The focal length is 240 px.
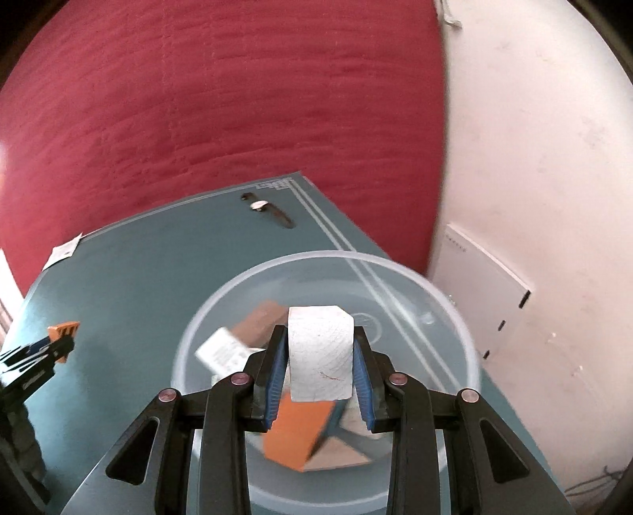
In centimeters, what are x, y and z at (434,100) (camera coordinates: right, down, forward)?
(35.6, -51.0, 55.1)

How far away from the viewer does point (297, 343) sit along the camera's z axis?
4.22 inches

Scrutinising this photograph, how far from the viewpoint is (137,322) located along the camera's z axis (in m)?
0.220

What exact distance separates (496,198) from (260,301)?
2.254ft

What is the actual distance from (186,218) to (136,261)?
5.55 inches

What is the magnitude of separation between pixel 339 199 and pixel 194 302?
505 millimetres

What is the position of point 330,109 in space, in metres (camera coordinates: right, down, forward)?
(0.030, -0.389, 0.509)

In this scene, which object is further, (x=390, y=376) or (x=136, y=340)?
(x=136, y=340)

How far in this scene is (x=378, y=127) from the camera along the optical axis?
564mm

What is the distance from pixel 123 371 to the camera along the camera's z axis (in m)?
0.168

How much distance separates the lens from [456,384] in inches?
5.68

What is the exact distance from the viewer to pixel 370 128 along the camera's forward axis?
1.840 feet

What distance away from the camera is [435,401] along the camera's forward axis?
6.8cm

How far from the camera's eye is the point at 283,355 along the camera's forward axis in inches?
4.02

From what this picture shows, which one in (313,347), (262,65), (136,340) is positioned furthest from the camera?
(262,65)

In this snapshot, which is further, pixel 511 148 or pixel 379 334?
pixel 511 148

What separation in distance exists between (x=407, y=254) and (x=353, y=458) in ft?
2.710
